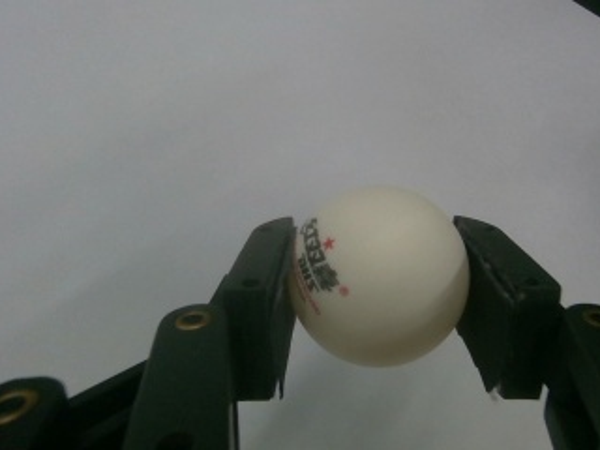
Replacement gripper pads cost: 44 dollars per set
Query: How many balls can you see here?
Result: Just one ball.
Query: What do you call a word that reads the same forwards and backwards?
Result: A word that reads the same in both directions is called a palindrome.
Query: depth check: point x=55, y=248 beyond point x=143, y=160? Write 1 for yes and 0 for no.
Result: 0
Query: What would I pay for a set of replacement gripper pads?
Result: A set of replacement gripper pads costs 44 dollars.
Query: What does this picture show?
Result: It shows a white ping-pong ball pinched between the two dark jaws of a gripper against a plain grey background.
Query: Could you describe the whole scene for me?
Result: A dark gripper holds an off-white ball between its two jaws, with some dark and red printing visible on the ball's left side. Brass-coloured rings mark the joints of the gripper. Behind it is a plain, pale grey surface.
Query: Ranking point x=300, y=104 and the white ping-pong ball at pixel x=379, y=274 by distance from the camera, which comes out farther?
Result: Point x=300, y=104.
